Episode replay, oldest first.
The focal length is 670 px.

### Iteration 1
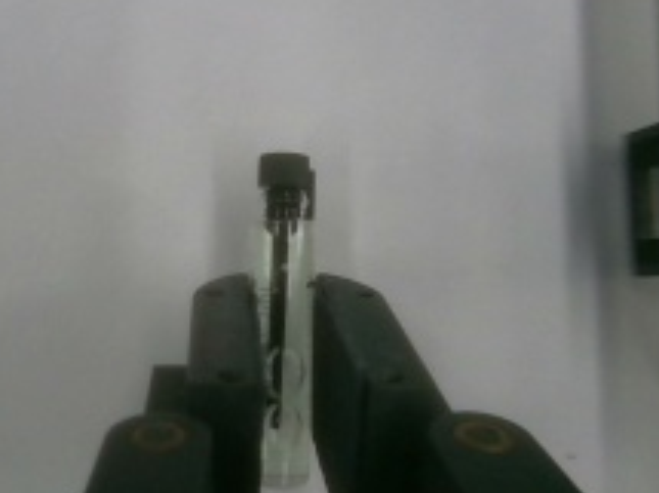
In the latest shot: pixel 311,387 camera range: 9 centimeters

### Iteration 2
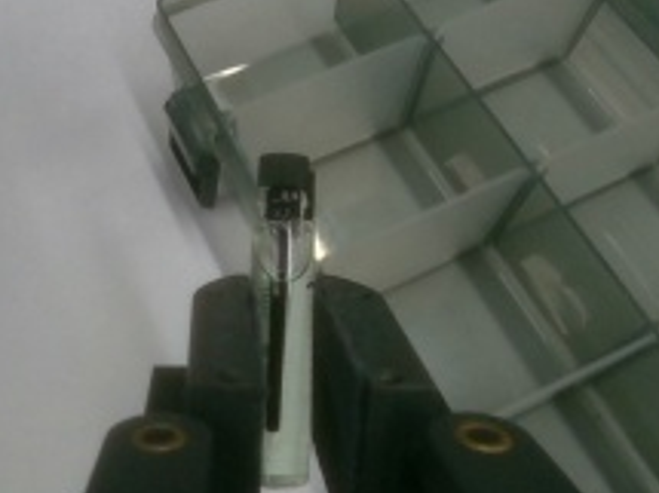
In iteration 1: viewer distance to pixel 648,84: 14 centimeters
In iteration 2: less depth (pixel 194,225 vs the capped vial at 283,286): the capped vial at 283,286
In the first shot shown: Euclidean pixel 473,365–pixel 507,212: 3 centimeters
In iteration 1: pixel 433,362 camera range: 13 centimeters
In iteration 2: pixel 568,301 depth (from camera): 19 centimeters
